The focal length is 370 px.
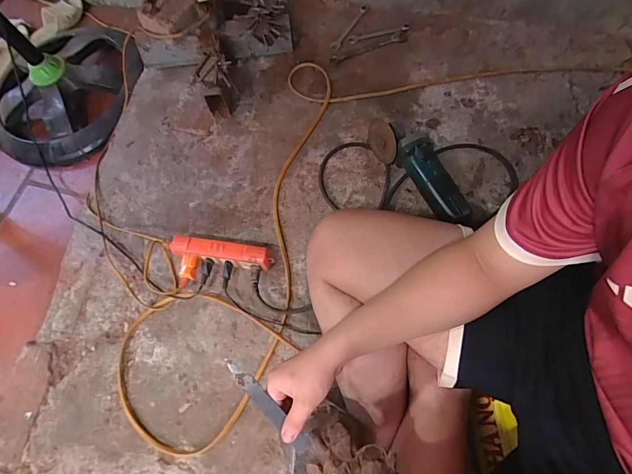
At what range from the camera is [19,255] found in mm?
873

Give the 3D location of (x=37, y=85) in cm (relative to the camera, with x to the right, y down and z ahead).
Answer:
(-67.9, -36.9, 90.1)

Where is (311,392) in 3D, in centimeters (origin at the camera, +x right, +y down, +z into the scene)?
(-0.5, 18.0, 42.8)

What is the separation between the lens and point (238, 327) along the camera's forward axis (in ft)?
2.350

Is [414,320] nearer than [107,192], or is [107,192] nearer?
[414,320]

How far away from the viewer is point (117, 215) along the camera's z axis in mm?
801

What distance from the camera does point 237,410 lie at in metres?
0.667

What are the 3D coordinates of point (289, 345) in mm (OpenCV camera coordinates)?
(-50, 205, 696)

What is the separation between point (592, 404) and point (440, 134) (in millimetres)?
557

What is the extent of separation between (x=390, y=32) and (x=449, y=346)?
735 millimetres

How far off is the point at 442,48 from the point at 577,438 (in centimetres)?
79.5

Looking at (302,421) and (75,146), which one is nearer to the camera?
(302,421)

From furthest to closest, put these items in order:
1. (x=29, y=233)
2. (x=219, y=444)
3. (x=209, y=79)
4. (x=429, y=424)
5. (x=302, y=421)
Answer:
(x=29, y=233) > (x=209, y=79) > (x=219, y=444) > (x=429, y=424) > (x=302, y=421)

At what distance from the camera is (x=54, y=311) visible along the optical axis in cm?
74.3

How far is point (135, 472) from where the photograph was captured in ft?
2.117

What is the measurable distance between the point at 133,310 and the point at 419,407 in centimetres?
56.0

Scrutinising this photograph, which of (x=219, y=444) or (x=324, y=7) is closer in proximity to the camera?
(x=219, y=444)

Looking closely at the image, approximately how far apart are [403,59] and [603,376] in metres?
0.740

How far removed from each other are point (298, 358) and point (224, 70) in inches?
23.57

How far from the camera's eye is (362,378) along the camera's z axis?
554 mm

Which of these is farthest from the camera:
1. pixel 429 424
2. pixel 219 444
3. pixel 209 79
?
pixel 209 79

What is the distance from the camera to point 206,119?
84.6 cm

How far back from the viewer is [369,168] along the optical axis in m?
0.799
